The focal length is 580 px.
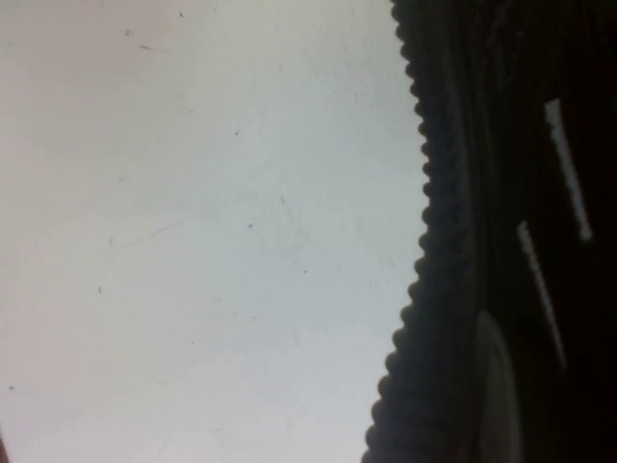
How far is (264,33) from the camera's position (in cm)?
34.2

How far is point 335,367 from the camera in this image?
13.95 inches

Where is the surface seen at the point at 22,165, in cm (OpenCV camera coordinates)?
(-15.1, -4.0, 31.9)

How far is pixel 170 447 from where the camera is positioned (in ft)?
1.104

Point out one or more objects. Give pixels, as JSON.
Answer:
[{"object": "ridged sole", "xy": [434, 241]}]

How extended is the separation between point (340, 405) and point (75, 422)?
0.502 feet

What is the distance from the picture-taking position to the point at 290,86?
1.133 feet

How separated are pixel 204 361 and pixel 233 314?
0.031 metres

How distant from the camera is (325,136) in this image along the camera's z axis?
0.350m

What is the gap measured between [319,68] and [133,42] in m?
0.107

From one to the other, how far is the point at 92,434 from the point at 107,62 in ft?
0.685

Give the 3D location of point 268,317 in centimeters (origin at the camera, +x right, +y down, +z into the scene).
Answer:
(-1.9, 4.8, 34.6)

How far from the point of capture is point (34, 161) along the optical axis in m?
0.320

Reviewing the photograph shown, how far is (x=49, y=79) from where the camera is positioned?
321 mm

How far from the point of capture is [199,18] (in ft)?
1.098
